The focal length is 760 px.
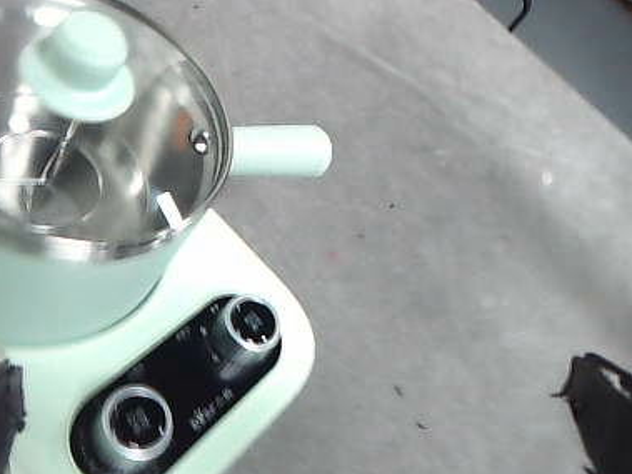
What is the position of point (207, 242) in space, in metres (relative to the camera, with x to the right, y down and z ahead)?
(-0.065, 0.003, 0.450)

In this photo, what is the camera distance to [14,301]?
32.8cm

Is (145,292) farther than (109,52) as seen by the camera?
Yes

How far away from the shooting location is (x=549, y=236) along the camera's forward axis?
0.708 m

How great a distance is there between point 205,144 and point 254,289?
109 mm

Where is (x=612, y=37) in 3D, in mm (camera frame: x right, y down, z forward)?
(1176, -793, 3010)

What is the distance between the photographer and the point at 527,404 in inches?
22.65

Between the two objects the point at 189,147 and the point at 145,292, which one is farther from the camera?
the point at 145,292

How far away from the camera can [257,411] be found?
40.3 cm

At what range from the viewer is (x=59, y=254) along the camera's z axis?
304 mm

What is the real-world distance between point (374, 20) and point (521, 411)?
0.419 metres

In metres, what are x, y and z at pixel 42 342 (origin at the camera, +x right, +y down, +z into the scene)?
(-0.131, 0.051, 0.364)

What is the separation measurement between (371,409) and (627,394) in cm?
41.4

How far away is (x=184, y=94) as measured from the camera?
0.382m

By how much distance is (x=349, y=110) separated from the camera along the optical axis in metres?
0.677

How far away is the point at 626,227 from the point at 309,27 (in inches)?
14.78

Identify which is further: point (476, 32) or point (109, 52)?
point (476, 32)

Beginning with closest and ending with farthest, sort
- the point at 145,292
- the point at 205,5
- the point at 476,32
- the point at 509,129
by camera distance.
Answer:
the point at 145,292, the point at 205,5, the point at 509,129, the point at 476,32

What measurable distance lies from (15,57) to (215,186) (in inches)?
4.27

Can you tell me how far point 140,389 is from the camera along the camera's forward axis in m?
0.358

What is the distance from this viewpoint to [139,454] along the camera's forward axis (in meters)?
0.345

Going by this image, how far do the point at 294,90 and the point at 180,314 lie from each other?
0.302 meters

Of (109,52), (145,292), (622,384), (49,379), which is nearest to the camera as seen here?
(622,384)
